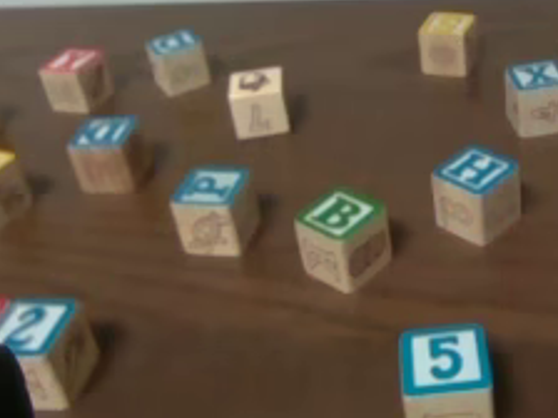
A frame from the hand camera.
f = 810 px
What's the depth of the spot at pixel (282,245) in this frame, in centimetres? 39.7 centimetres
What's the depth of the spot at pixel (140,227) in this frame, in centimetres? 43.0 centimetres
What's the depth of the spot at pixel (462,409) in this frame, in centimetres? 27.3 centimetres
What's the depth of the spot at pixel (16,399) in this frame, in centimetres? 9.9 centimetres
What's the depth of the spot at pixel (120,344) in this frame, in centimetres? 36.6 centimetres
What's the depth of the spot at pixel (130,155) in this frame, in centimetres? 45.1 centimetres
